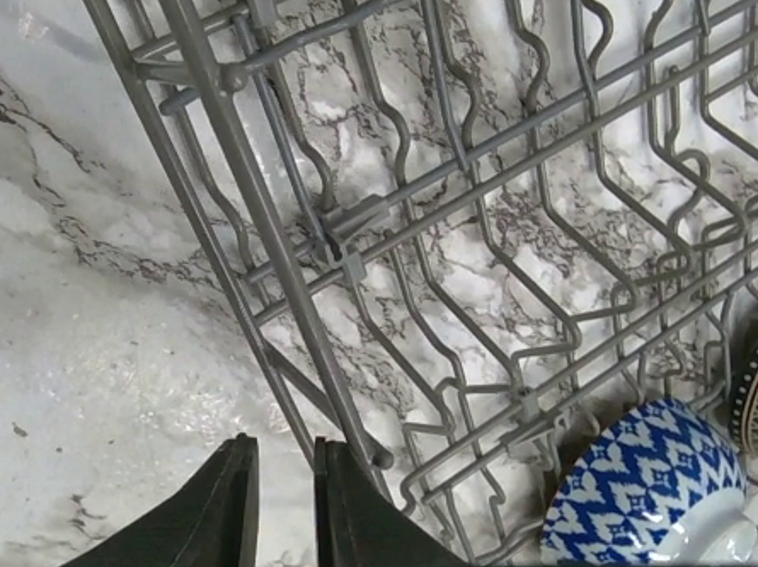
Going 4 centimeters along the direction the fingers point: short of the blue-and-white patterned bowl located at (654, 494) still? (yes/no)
Yes
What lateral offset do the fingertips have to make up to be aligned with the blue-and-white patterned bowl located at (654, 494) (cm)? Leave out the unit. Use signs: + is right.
15.8
